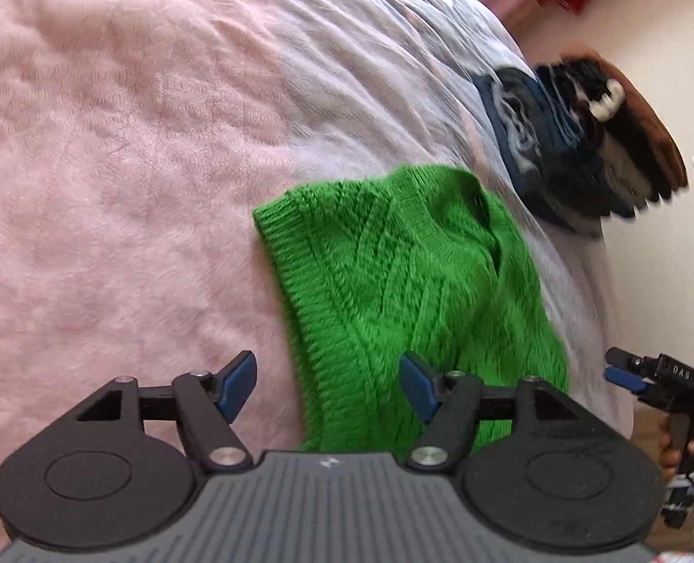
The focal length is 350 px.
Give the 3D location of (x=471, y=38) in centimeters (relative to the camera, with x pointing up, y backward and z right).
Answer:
(55.4, -60.7, 29.5)

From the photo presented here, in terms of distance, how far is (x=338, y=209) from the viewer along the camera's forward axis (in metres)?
0.22

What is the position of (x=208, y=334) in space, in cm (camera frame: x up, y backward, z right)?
(-2.9, -17.7, -7.5)

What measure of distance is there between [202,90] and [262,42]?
0.333 ft

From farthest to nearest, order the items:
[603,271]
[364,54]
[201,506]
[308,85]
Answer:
1. [603,271]
2. [364,54]
3. [308,85]
4. [201,506]

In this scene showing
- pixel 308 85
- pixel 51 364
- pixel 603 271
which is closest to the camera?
pixel 51 364

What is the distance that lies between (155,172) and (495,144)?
460mm

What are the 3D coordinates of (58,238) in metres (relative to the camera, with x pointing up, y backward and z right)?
(0.024, -0.145, -0.165)

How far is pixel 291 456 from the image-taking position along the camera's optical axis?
0.06 metres

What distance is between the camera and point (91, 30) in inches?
6.88

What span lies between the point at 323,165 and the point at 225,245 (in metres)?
0.11

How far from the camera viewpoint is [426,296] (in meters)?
0.22

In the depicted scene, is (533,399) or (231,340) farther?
(231,340)

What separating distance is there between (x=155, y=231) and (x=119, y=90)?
133 mm

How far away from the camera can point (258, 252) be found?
0.21 meters

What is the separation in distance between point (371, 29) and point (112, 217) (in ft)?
1.37

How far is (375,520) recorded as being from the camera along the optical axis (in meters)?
0.04

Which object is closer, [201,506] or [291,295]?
[201,506]

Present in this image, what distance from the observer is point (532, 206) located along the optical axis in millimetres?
456

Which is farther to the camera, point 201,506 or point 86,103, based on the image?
point 86,103

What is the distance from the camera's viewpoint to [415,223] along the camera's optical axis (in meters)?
0.25

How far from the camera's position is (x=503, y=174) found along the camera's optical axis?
417mm

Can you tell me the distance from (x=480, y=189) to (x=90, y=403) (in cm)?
34.0
